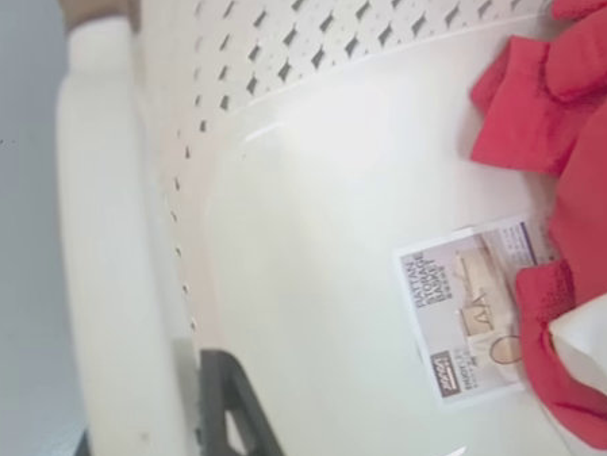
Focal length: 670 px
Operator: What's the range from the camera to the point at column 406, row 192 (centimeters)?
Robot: approximately 22.4 cm
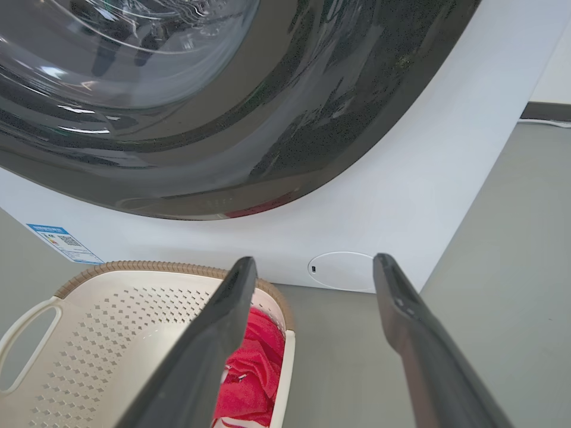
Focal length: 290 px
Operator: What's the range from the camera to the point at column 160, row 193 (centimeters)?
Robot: approximately 26.4 cm
